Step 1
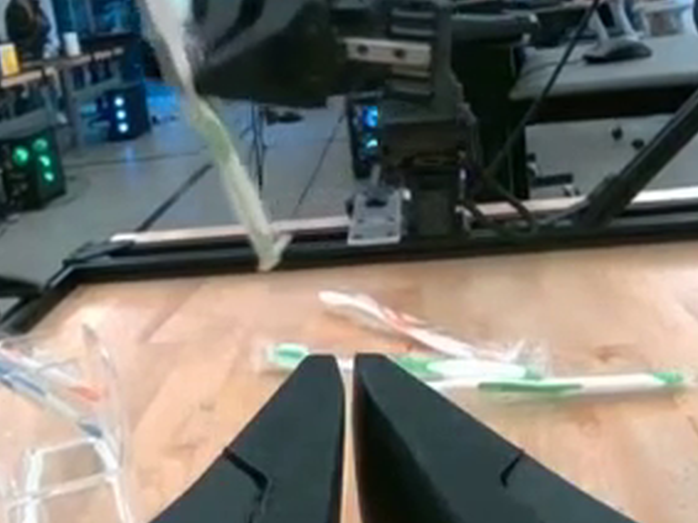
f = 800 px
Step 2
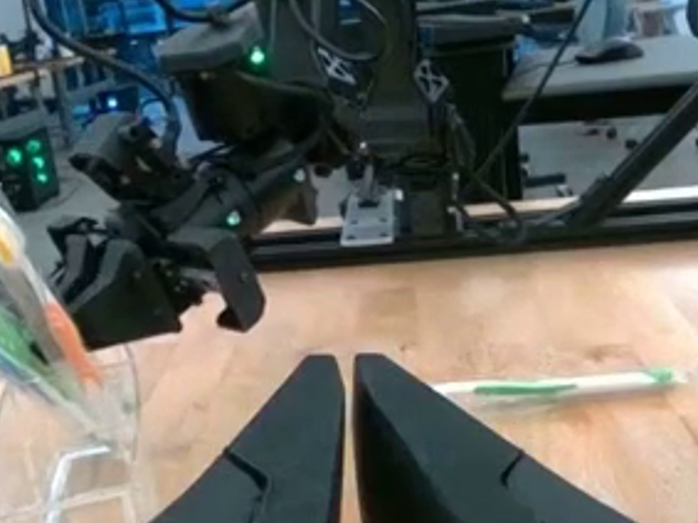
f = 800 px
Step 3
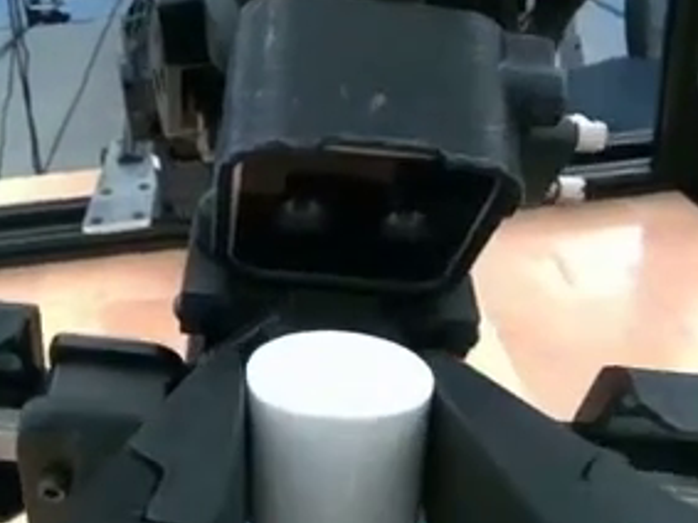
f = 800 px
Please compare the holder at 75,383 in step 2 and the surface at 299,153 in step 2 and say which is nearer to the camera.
holder at 75,383 in step 2
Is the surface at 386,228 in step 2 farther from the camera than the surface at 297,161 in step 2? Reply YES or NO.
YES
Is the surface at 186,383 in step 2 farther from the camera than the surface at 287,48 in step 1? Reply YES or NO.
YES
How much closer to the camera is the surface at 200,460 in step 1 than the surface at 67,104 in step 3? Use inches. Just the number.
119.0
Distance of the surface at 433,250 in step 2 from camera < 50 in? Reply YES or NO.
YES
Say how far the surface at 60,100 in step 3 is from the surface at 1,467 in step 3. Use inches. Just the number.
144.6
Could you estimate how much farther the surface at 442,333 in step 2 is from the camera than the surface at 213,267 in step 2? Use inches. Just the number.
8.4
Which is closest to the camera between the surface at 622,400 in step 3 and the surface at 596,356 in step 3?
surface at 622,400 in step 3
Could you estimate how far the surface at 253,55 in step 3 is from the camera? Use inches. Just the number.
5.6
